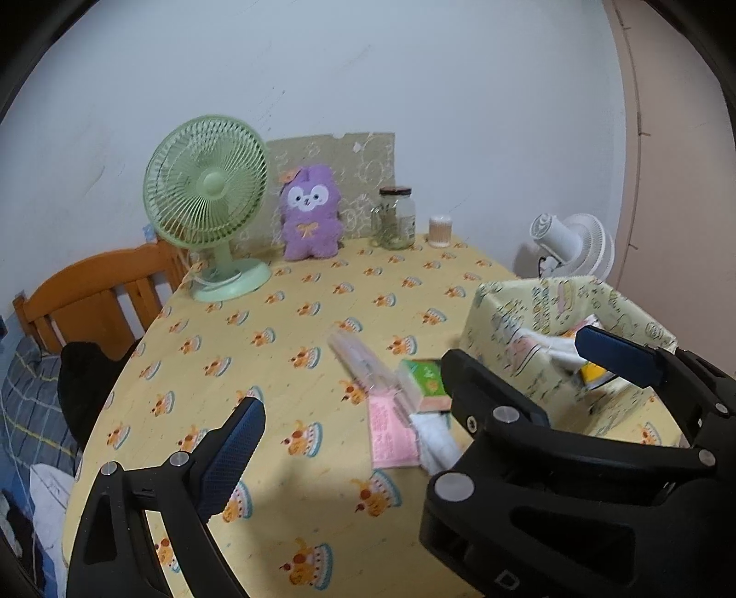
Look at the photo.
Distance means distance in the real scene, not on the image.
| the point at (477, 153) to the point at (560, 333) straight line | 62 centimetres. |
| the point at (178, 400) depth (from camera) | 27 centimetres. |
| the point at (445, 147) range from camera | 64 centimetres. |
| point-to-point distance the point at (215, 243)–the point at (346, 451) | 39 centimetres. |
| distant one of the point at (346, 451), the point at (215, 243) | The point at (215, 243). |
